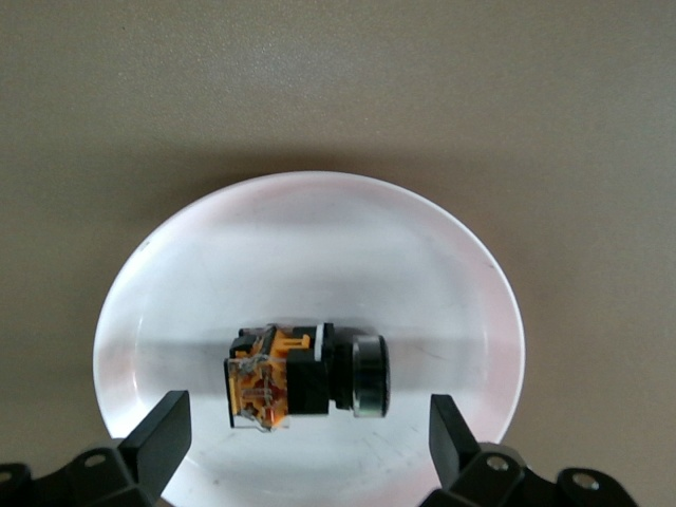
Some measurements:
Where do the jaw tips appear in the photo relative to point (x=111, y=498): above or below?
above
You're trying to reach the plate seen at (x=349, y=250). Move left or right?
right
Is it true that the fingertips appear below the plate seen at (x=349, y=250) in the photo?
yes
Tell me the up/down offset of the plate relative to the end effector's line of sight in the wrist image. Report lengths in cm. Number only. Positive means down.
-6.0
